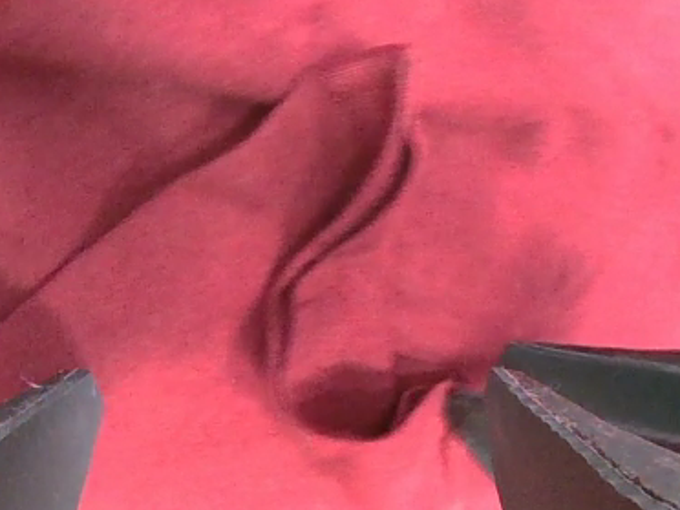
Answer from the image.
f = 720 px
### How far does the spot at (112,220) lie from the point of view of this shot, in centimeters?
Close to 15.0 cm.

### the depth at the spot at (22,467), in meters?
The depth is 0.111 m.

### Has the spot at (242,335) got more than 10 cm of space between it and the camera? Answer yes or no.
Yes.

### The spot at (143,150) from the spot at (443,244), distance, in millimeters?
They're about 84 mm apart.

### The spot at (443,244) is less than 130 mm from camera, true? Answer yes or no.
No.

